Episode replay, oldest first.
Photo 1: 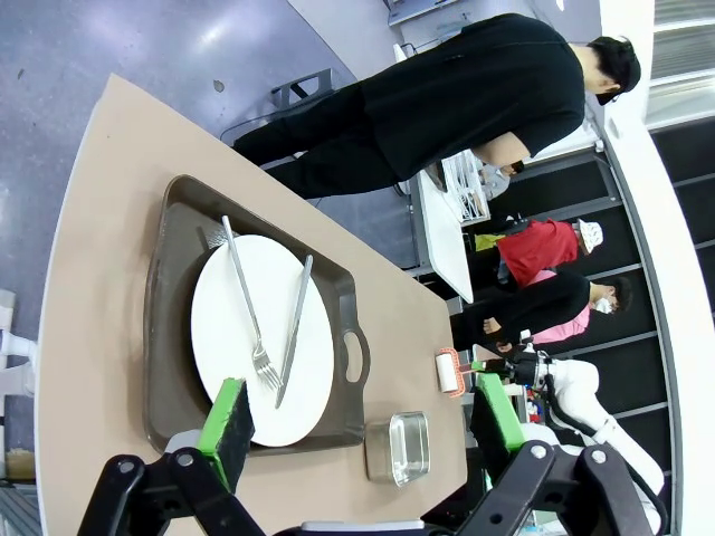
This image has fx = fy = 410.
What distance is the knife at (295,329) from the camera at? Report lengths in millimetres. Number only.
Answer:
521
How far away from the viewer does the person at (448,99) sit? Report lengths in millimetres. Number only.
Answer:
943
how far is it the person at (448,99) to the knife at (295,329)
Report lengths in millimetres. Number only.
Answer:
734
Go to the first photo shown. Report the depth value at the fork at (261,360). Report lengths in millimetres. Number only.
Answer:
459
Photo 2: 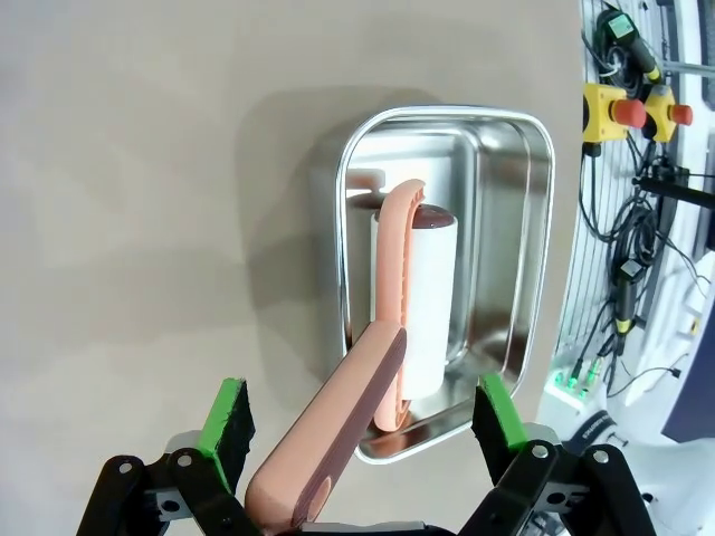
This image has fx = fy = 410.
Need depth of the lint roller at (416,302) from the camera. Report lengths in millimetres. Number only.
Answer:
196
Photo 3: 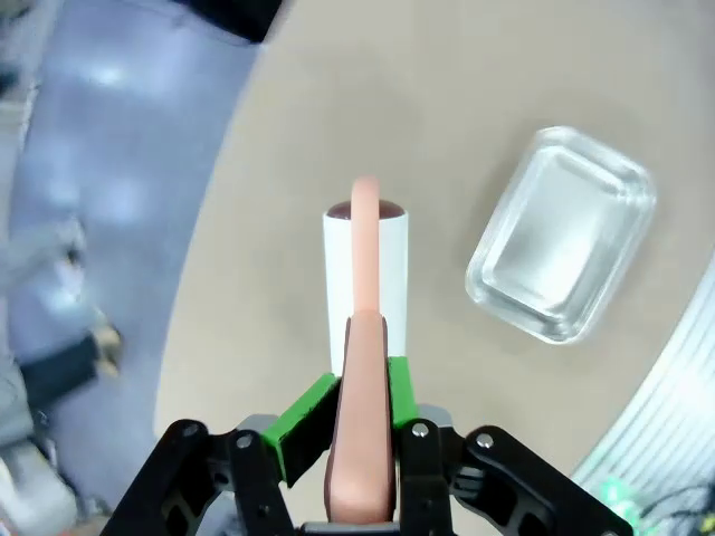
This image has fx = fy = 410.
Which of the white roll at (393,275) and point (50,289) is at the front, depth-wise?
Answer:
white roll at (393,275)
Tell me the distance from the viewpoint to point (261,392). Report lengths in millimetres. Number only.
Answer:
540
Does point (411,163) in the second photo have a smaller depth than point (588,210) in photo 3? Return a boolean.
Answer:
True
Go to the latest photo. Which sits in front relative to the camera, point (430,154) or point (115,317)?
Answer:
point (430,154)
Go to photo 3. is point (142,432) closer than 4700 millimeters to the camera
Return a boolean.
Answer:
True
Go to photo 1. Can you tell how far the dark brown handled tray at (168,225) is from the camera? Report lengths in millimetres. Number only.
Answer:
398
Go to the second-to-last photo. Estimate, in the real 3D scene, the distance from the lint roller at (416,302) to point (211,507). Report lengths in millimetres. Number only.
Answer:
140
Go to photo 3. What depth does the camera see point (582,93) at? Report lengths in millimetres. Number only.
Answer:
350
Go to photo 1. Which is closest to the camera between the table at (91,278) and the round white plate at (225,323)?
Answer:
table
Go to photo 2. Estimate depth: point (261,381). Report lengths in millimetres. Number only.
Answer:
223
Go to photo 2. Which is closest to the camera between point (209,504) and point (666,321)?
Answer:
point (209,504)
